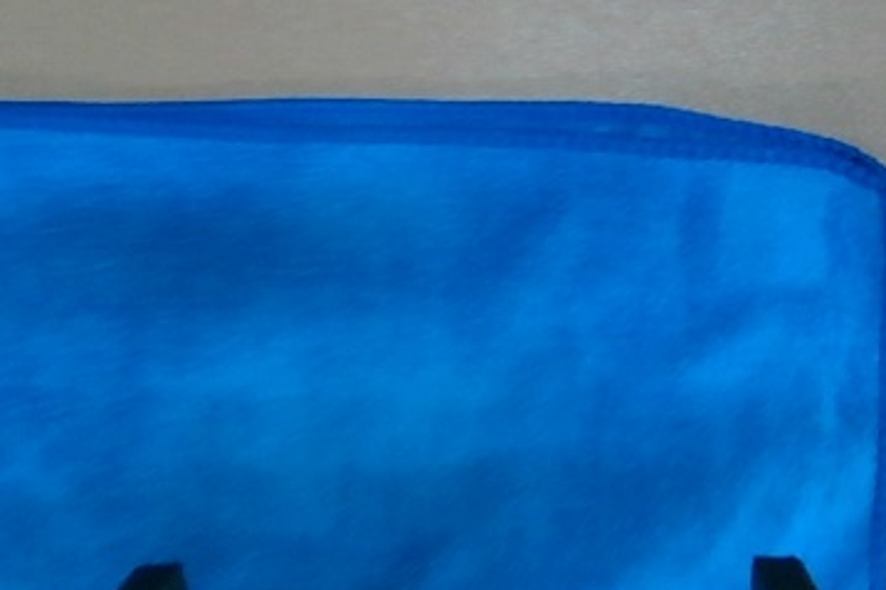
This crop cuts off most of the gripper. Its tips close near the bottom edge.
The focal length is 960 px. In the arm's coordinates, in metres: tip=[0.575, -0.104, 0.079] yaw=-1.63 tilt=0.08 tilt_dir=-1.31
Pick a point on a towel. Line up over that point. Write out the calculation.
Towel: pixel (465, 388)
Spot straight below the gripper: (466, 444)
Error right in the picture ~ -0.001 m
Error up in the picture ~ 0.014 m
Picture right, in the arm's axes = (cos(yaw), sin(yaw)) = (cos(-1.63), sin(-1.63)) = (-0.059, -0.998)
Picture up, in the arm's axes = (-sin(yaw), cos(yaw)) = (0.998, -0.059)
Move = error right * picture right + error up * picture up = -0.001 * (-0.059, -0.998) + 0.014 * (0.998, -0.059) = (0.014, 0.000) m
Goal = tip + move = (0.575, -0.104) + (0.014, 0.000) = (0.589, -0.104) m
Distance to move = sqrt(0.014**2 + 0.000**2) = 0.014 m
Already lined up (within 0.02 m)? 0.014 < 0.02, so yes
